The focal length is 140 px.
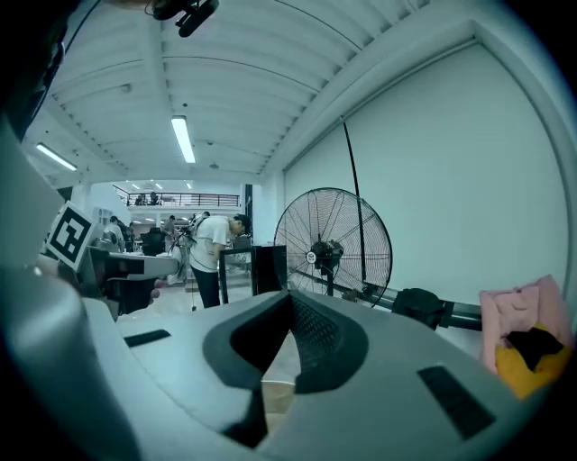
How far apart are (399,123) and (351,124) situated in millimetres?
623

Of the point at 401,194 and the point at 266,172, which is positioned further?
the point at 266,172

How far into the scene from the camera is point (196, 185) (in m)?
4.728

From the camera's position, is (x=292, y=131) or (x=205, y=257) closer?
(x=205, y=257)

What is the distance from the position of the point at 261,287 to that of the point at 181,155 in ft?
9.771

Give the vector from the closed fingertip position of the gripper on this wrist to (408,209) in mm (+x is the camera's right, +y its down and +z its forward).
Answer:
(960, -187, 807)

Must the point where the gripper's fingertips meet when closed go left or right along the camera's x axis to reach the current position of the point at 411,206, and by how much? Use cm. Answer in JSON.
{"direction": "right", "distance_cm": 97.1}

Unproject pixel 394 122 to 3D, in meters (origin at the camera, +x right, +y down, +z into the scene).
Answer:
(0.935, -0.948, 0.892)

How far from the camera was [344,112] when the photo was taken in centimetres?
131.6

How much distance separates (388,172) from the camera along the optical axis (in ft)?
3.436

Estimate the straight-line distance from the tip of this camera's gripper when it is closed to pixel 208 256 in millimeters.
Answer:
1444

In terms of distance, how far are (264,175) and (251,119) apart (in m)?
1.700

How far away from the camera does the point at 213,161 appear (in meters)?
2.667

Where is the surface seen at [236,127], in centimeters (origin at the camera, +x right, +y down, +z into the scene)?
(-90.6, -158.8, 182.0)

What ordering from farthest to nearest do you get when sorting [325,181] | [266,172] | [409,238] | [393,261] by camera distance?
[266,172] → [325,181] → [393,261] → [409,238]

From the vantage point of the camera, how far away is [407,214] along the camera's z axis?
924 millimetres

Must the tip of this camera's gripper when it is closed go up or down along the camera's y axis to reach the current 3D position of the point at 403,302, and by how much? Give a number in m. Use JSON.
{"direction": "down", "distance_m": 0.531}

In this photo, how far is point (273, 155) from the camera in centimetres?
267.1

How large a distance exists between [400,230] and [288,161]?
88.93 inches

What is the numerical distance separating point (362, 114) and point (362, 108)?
8.5 centimetres

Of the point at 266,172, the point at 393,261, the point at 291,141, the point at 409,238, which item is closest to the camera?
the point at 409,238

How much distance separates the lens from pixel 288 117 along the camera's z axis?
1749 mm

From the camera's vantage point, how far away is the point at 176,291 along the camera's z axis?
2.133m

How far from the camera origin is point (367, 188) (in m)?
1.265

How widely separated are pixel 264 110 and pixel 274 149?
1.020 metres

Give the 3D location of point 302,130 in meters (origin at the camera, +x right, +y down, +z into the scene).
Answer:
(0.142, -1.412, 1.760)
